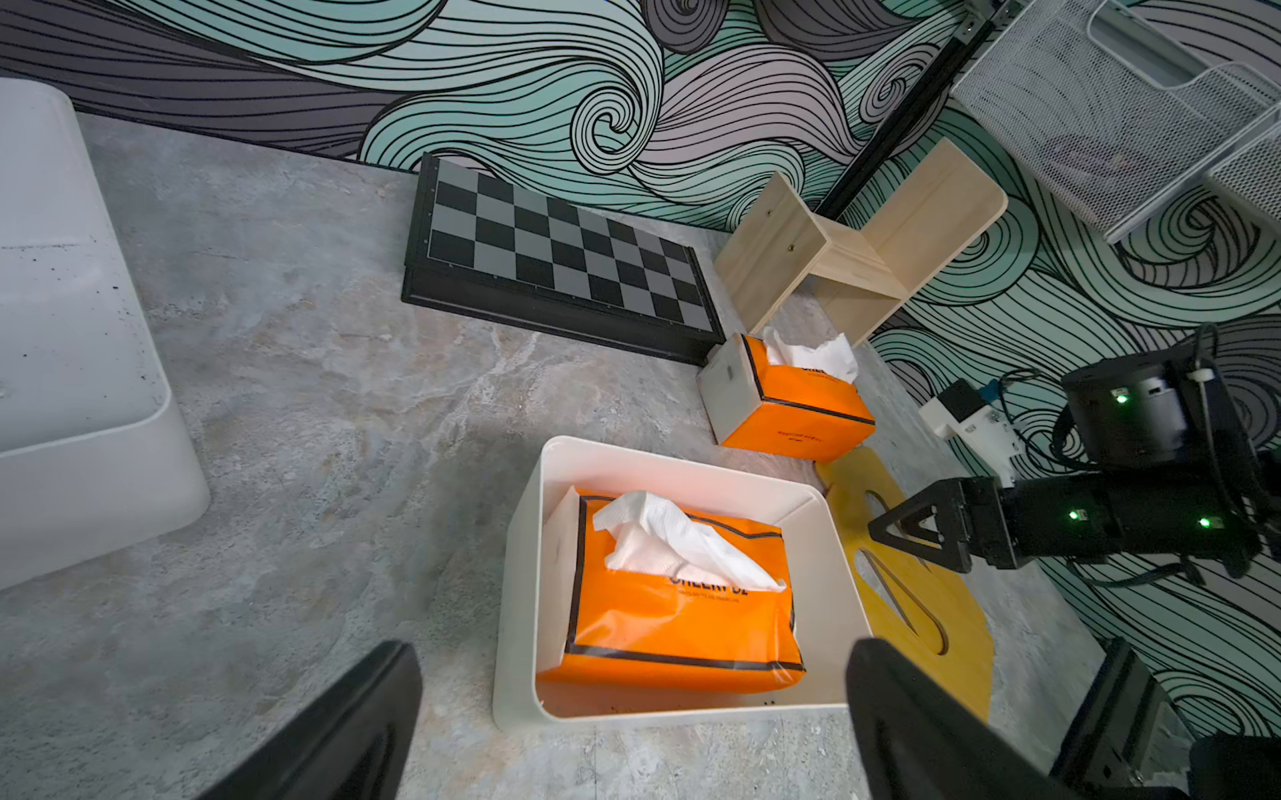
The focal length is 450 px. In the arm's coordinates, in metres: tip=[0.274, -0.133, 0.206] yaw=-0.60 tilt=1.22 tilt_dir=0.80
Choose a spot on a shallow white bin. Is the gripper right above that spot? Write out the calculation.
Shallow white bin: pixel (100, 468)
Going straight down, the gripper lands at: (475, 758)
Gap right in the image ≈ -0.173 m
Gap up in the image ≈ 0.073 m
Image right, in the arm's axes = (cos(yaw), sin(yaw)) = (cos(-0.60), sin(-0.60)) = (0.825, -0.565)
Image up, in the arm's axes = (-sin(yaw), cos(yaw)) = (0.565, 0.825)
Move = gap right × image right + gap up × image up = -0.173 × (0.825, -0.565) + 0.073 × (0.565, 0.825) = (-0.101, 0.158) m
Target = tip + move = (0.274, -0.133) + (-0.101, 0.158) = (0.173, 0.025) m
Length of the move = √((-0.101)² + 0.158²) = 0.188 m
Lined up (within 0.02 m)? 0.188 ≥ 0.02, so no
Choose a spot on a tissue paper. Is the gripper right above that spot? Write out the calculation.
Tissue paper: pixel (829, 357)
Going straight down, the gripper lands at: (475, 758)
Gap right in the image ≈ 0.262 m
Gap up in the image ≈ 0.303 m
Image right, in the arm's axes = (cos(yaw), sin(yaw)) = (cos(-0.60), sin(-0.60)) = (0.825, -0.565)
Image up, in the arm's axes = (-sin(yaw), cos(yaw)) = (0.565, 0.825)
Move = gap right × image right + gap up × image up = 0.262 × (0.825, -0.565) + 0.303 × (0.565, 0.825) = (0.387, 0.102) m
Target = tip + move = (0.274, -0.133) + (0.387, 0.102) = (0.661, -0.031) m
Length of the move = √(0.387² + 0.102²) = 0.400 m
Lined up (within 0.02 m)? 0.400 ≥ 0.02, so no
